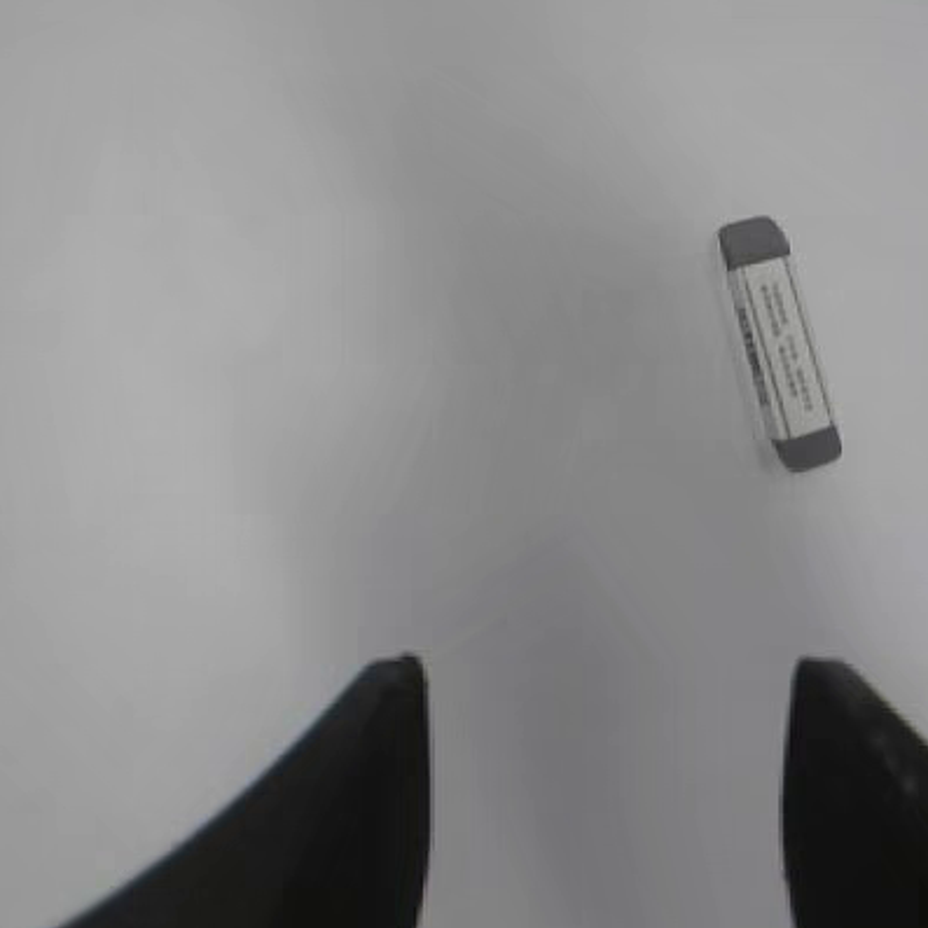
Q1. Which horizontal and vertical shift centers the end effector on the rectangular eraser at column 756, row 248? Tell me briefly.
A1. 4.0 cm to the right and 1.5 cm up.

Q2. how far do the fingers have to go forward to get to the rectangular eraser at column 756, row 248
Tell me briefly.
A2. Something like 19.1 cm.

